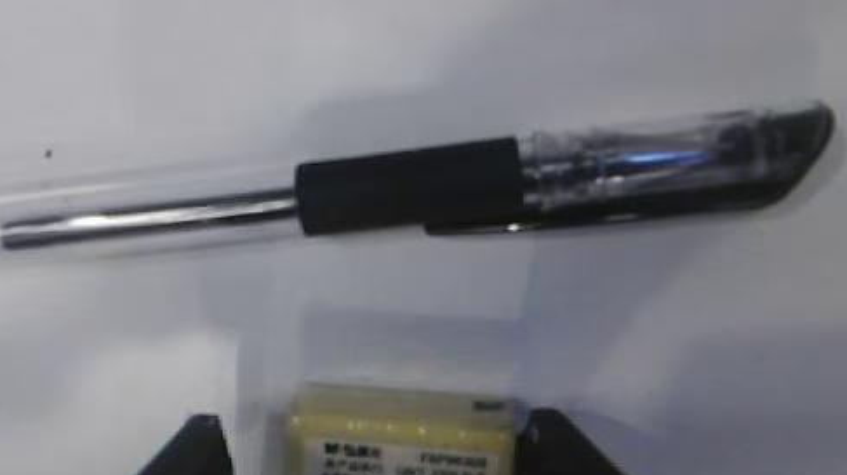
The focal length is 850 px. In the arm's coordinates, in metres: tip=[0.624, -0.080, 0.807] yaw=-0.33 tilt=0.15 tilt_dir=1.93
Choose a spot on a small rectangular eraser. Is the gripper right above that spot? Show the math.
Small rectangular eraser: pixel (399, 474)
Where the gripper would land: (368, 436)
Offset right in the image ≈ 0.005 m
Offset up in the image ≈ -0.002 m
Image right, in the arm's axes = (cos(yaw), sin(yaw)) = (cos(-0.33), sin(-0.33)) = (0.946, -0.324)
Image up, in the arm's axes = (-sin(yaw), cos(yaw)) = (0.324, 0.946)
Move = offset right × image right + offset up × image up = 0.005 × (0.946, -0.324) + (-0.002) × (0.324, 0.946) = (0.004, -0.004) m
New position = tip + move = (0.624, -0.080) + (0.004, -0.004) = (0.628, -0.084) m
Distance to move = √(0.004² + (-0.004)²) = 0.006 m
Lined up (within 0.02 m)? 0.006 < 0.02, so yes
